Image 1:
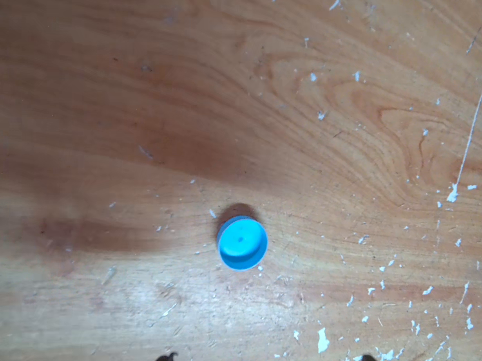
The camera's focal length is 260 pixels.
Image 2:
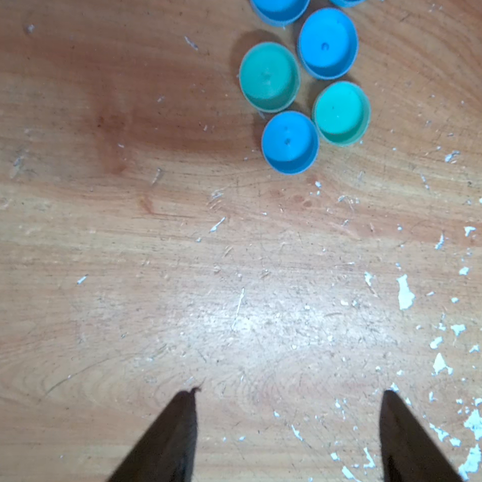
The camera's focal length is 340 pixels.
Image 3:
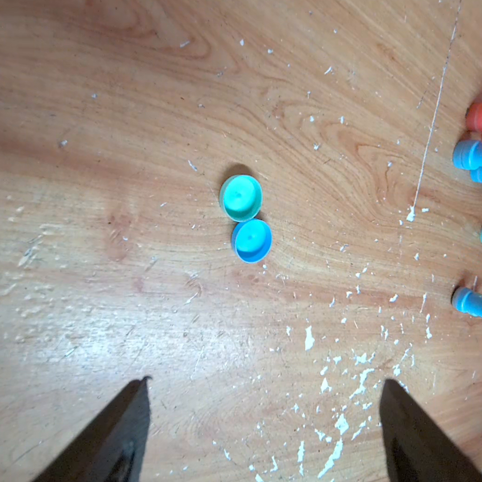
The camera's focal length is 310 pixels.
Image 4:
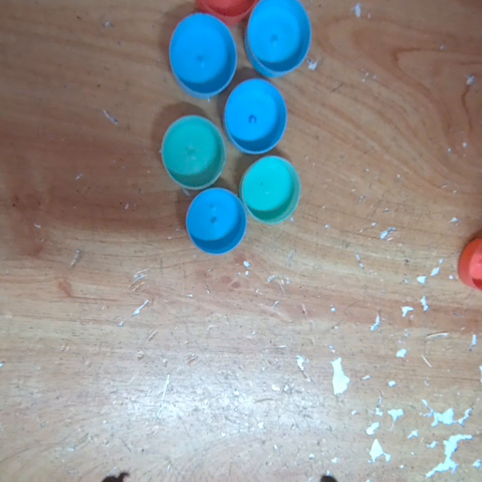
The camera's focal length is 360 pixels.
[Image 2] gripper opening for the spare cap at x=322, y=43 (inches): 1.1
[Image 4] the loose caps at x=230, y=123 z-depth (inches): 5.9
